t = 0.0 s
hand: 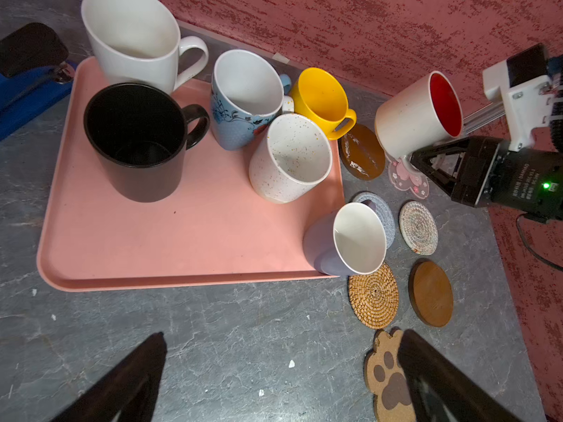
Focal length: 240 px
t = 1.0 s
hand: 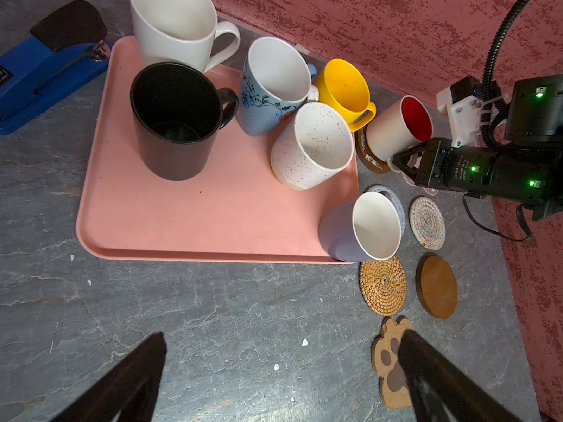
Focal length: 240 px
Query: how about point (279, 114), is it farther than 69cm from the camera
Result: No.
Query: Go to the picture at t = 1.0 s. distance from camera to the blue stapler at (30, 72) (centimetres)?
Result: About 22.9cm.
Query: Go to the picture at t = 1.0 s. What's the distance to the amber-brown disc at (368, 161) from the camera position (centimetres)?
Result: About 45.0cm.
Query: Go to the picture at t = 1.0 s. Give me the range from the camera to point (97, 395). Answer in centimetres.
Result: About 6.5cm.
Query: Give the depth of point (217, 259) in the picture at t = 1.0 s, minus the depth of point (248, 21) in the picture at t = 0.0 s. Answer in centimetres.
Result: -10.3cm.
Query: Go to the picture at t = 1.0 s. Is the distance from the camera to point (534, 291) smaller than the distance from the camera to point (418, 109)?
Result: No.
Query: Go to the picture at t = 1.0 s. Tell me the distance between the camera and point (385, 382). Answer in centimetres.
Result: About 36.7cm.
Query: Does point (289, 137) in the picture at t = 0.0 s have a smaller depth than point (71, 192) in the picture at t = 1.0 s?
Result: No.
